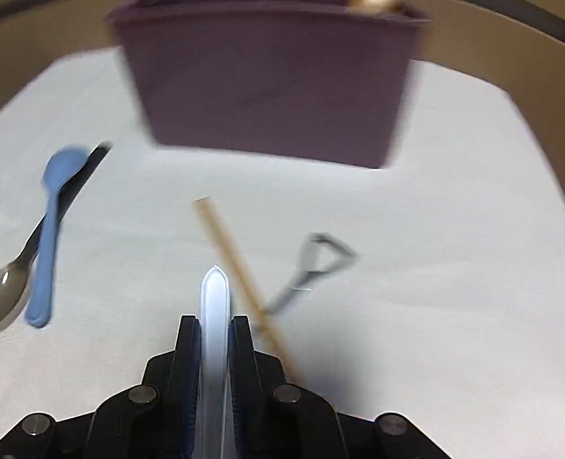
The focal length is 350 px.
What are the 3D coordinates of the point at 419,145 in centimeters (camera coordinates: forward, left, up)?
(24.8, -10.7, 6.3)

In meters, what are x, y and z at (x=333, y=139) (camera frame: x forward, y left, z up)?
(0.215, -0.034, 0.057)

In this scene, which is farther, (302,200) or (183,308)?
(302,200)

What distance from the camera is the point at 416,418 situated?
0.131 metres

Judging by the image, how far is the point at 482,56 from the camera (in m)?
0.318

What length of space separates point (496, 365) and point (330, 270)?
0.347ft

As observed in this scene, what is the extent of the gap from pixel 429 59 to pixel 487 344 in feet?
1.052

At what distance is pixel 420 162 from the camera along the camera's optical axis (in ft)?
0.773

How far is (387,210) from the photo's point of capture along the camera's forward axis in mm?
206

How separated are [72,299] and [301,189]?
5.89 inches

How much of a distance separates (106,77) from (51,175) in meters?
0.184

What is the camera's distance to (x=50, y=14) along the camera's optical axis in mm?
336

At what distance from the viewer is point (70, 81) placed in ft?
1.082

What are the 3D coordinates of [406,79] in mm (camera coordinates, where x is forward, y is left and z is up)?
(178, -74, 85)

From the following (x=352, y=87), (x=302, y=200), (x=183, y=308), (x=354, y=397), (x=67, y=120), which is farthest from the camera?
(x=67, y=120)

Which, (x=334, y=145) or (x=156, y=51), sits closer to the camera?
(x=156, y=51)

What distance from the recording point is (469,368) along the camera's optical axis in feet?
0.476

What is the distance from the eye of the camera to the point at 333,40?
16.2 cm

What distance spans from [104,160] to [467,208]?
26.1cm

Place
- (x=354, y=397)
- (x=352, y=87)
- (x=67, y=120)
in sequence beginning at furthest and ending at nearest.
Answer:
1. (x=67, y=120)
2. (x=352, y=87)
3. (x=354, y=397)

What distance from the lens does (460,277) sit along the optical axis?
178mm

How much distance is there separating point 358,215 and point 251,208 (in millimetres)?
63
